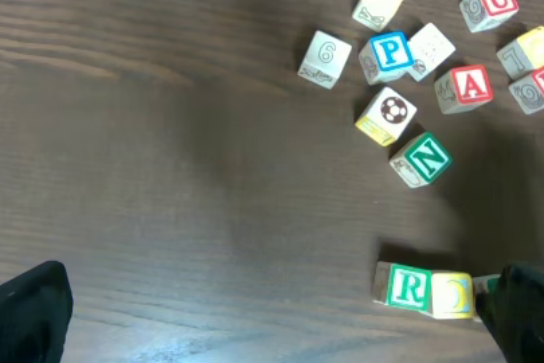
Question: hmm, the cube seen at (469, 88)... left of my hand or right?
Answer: Right

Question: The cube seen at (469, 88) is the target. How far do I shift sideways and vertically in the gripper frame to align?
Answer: Right 149 millimeters, down 44 millimeters

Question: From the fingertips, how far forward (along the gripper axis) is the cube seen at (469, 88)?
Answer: 251 millimeters

